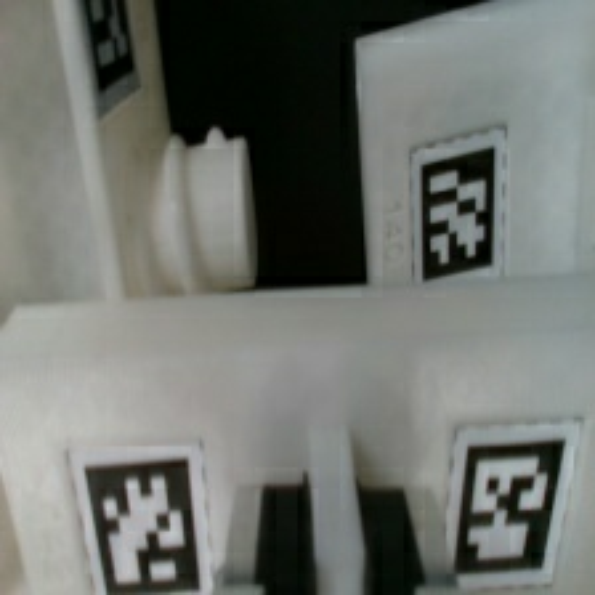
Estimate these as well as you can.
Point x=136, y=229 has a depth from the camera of 9 centimeters.
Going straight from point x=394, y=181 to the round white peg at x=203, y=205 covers 5 centimeters.
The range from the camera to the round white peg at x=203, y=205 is 9 centimeters.
